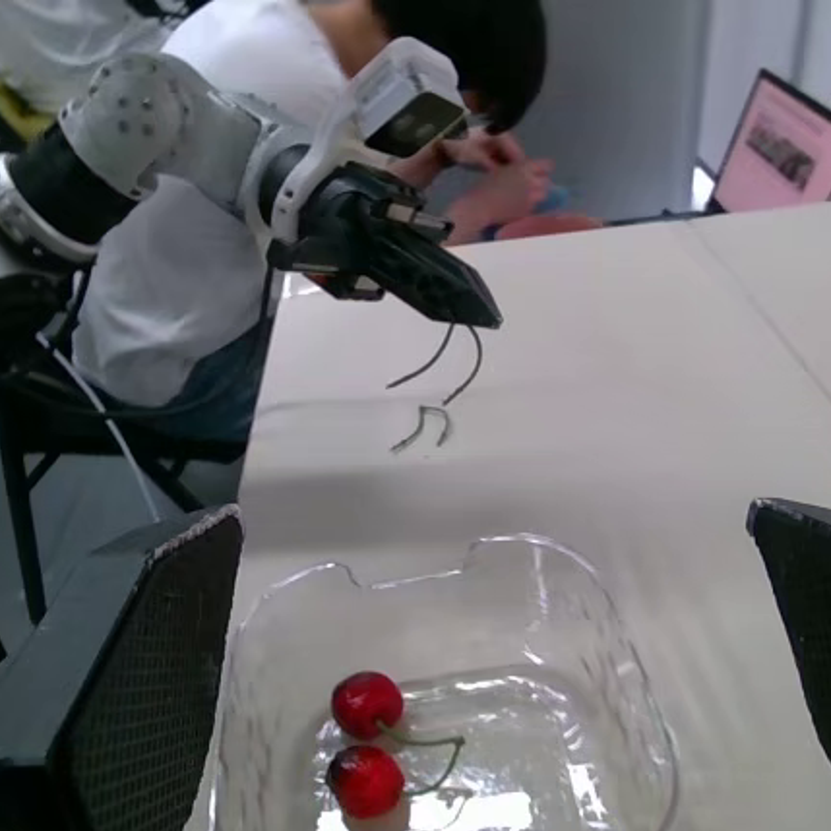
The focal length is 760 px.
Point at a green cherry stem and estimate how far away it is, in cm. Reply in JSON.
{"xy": [403, 740], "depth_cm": 34.0}
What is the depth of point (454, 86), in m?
0.353
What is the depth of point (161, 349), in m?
0.897
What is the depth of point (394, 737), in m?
0.341
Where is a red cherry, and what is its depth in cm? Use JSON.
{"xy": [365, 779], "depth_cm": 30.2}
